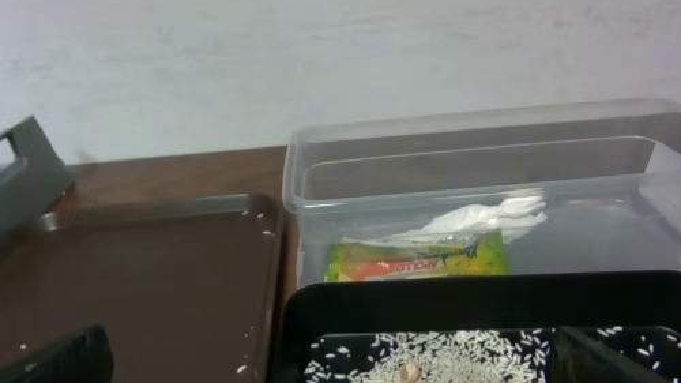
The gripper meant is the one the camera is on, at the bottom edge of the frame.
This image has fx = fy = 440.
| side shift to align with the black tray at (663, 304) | 21.7 centimetres to the right |
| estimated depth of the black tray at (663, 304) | 27.9 centimetres |
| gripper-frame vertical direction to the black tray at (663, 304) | down |
